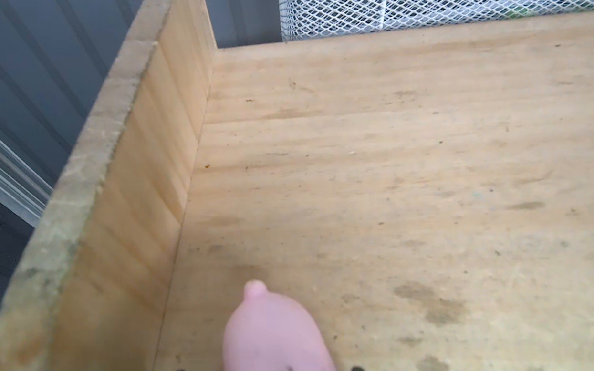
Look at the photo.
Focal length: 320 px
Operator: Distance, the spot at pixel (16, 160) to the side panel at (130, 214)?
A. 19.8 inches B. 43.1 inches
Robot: A
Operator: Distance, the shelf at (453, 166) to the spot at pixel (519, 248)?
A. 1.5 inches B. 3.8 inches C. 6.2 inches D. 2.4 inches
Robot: A
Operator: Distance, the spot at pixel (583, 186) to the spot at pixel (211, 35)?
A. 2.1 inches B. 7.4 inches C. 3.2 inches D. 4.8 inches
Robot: B
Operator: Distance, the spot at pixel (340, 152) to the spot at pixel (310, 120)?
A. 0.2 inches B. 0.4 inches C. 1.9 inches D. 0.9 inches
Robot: D
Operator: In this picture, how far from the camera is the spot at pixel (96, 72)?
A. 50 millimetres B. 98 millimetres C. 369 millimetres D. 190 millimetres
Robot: C
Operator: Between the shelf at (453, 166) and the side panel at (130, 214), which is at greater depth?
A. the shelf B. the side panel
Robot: A
